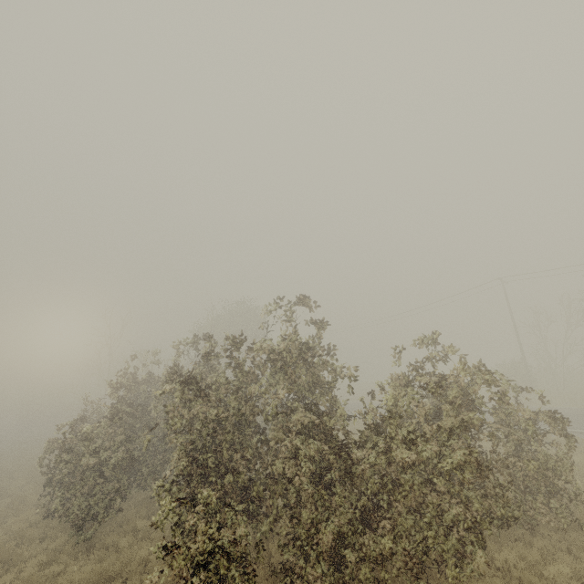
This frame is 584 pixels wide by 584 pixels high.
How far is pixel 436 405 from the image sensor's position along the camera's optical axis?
8672 millimetres

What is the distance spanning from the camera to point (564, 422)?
8.14 metres

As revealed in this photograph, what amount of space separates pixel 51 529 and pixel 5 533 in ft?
10.1

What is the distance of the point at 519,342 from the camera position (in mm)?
29797

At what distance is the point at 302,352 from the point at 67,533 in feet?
37.6

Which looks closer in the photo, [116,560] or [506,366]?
[116,560]

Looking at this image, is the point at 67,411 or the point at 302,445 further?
the point at 67,411

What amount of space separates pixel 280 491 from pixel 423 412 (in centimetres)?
426

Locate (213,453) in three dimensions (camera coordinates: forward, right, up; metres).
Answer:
(8.51, -2.27, -4.69)

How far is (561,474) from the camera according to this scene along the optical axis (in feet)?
26.6

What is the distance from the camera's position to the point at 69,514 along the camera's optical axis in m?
10.4

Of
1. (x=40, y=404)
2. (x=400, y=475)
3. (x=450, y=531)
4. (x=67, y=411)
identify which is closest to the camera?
(x=450, y=531)

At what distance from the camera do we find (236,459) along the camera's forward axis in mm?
8484

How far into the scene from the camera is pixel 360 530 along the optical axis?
23.5 feet

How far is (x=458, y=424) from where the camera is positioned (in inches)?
262

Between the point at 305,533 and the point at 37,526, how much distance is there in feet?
44.5

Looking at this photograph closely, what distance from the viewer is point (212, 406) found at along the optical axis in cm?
870

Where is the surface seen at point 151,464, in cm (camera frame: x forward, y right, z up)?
(1298, -627, -765)

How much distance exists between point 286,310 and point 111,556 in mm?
9365

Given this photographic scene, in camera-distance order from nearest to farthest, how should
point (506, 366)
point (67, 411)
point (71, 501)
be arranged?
point (71, 501) < point (506, 366) < point (67, 411)
